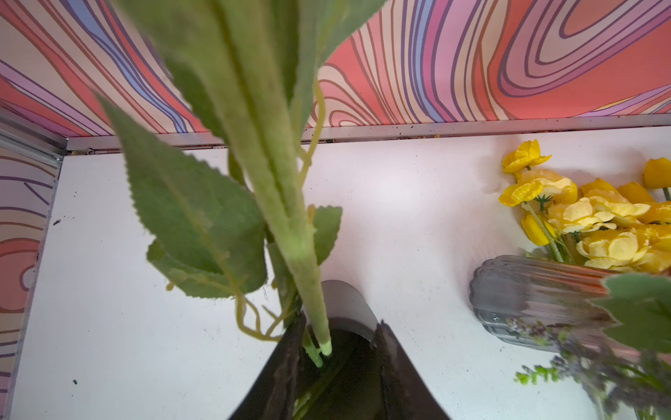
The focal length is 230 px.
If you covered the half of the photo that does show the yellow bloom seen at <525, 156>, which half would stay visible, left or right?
Left
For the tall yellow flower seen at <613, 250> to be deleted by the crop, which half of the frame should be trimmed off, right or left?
Right
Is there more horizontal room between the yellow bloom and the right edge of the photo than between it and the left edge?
No
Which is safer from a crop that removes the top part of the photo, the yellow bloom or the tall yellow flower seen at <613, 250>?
The tall yellow flower
